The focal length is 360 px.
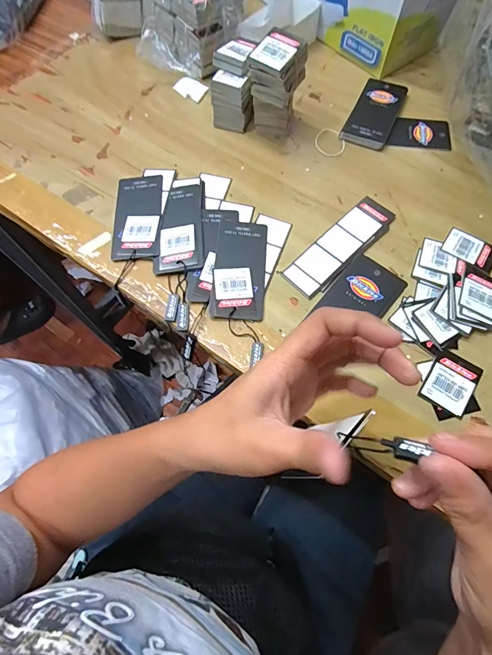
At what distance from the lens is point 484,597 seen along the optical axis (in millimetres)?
140

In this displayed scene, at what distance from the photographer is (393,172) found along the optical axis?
1.315 feet

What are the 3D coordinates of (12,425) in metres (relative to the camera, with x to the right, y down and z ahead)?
(-0.434, 0.184, 0.667)

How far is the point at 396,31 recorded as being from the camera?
16.37 inches

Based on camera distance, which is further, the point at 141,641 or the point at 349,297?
the point at 349,297

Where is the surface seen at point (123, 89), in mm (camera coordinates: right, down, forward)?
(-156, -304, 457)

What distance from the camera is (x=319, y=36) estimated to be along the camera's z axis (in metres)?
0.493

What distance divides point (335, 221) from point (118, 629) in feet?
1.198

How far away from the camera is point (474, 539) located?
139 mm

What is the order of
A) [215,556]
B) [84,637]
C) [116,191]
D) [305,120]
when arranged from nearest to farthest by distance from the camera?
[84,637], [215,556], [116,191], [305,120]

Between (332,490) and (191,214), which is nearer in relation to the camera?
(191,214)

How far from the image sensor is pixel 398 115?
43.2 centimetres

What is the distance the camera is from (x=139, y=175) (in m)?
0.402

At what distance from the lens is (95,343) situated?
4.233ft

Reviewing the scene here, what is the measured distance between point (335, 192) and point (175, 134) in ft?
0.675

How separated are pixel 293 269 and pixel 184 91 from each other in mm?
297

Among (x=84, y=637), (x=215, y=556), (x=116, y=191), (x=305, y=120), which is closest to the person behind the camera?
(x=84, y=637)

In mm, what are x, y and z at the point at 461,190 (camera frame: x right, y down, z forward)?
(234, -149, 389)

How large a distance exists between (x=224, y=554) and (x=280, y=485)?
0.185m

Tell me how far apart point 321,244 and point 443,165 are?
184 mm

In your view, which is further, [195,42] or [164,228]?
[195,42]

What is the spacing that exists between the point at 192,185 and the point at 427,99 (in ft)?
1.017

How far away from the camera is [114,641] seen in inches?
7.76
